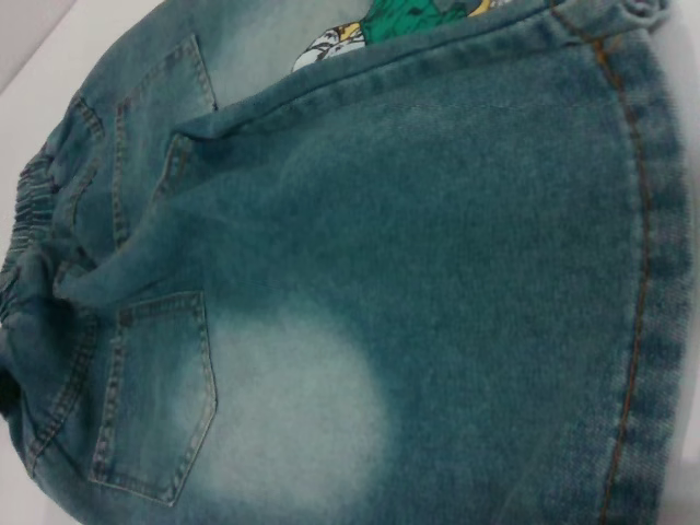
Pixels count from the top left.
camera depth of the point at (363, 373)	0.269 m
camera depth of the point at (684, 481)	0.179 m
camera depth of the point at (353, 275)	0.278 m
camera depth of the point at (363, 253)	0.274 m
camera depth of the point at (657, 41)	0.199 m
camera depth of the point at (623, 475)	0.191 m
